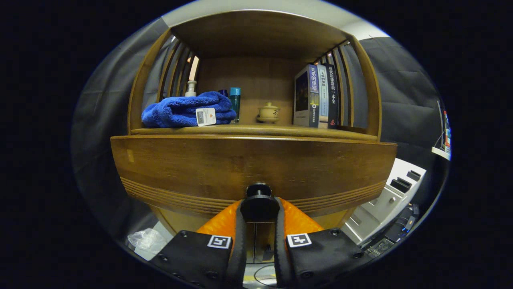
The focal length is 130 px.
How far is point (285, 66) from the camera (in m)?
0.497
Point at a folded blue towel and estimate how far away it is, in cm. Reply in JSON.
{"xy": [186, 110], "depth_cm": 19.0}
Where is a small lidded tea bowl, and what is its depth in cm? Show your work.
Position in the image: (268, 112)
Opposite edges: (258, 112), (278, 113)
Span in pixels = sqrt((278 - 258)^2 + (113 - 112)^2) = 20 px
Physical span: about 7.3 cm
Depth = focal length * physical span / span in pixels = 130 * 7.3 / 20 = 47.5 cm
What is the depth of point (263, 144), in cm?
14.7
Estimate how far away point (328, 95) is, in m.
0.354
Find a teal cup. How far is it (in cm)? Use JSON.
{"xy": [235, 100], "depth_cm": 42.8}
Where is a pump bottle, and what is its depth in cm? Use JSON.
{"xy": [190, 88], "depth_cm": 39.0}
